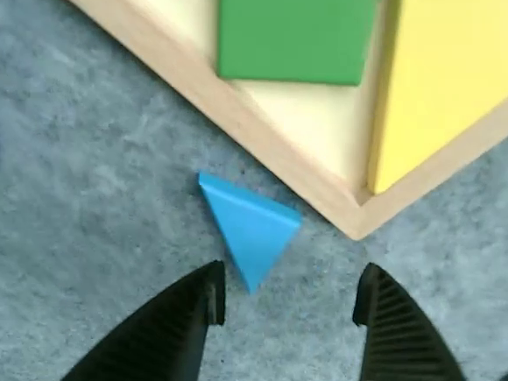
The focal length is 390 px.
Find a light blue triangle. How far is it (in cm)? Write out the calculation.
Pixel: (251, 220)
Edges: (222, 233), (284, 205)
Size in pixels = sqrt((284 - 222)^2 + (233 - 205)^2) = 68 px
Physical size: about 2.1 cm
Distance = focal length * physical size / size in pixels = 390 * 2.1 / 68 = 12.0 cm
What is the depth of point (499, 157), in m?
0.11
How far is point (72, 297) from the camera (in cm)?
15.3
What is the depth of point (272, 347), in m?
0.16
